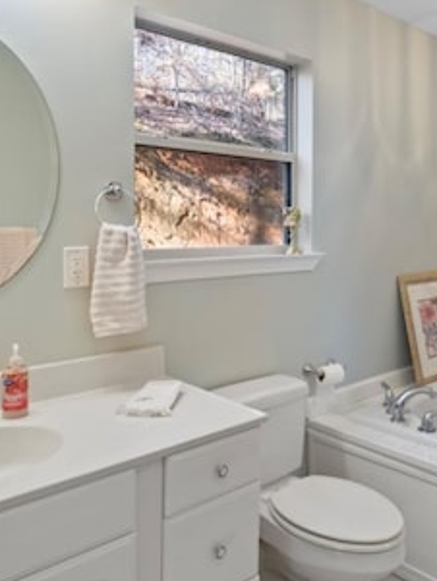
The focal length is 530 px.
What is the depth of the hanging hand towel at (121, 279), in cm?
164.6
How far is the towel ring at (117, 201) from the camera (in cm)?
172.4
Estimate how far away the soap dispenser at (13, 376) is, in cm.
142.4
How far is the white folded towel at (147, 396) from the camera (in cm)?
150.2
